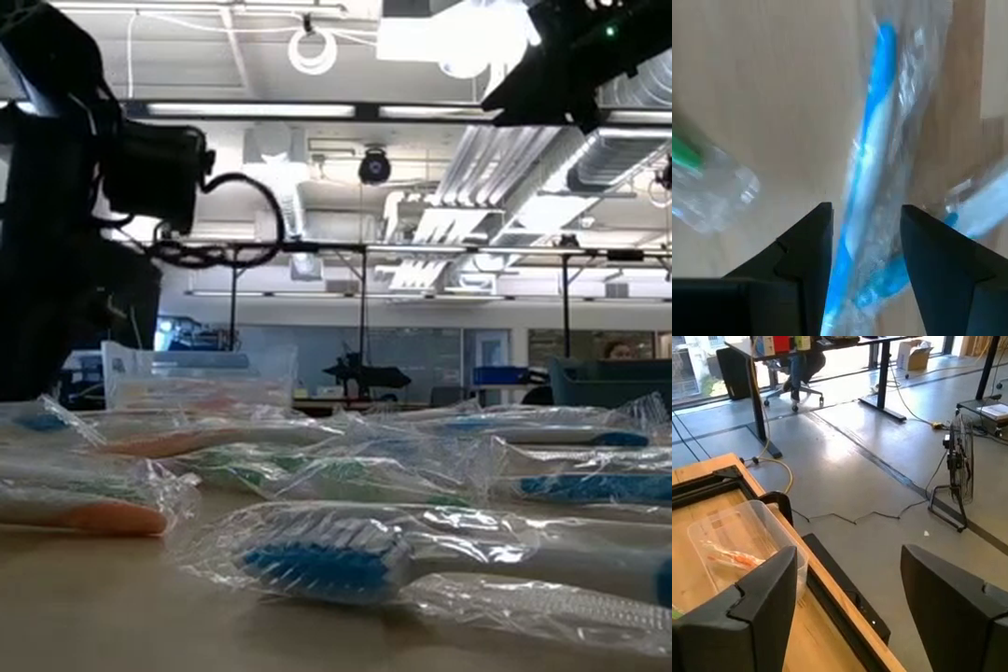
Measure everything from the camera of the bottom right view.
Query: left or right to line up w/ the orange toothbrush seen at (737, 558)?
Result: left
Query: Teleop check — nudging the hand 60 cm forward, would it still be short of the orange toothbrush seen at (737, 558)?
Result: no
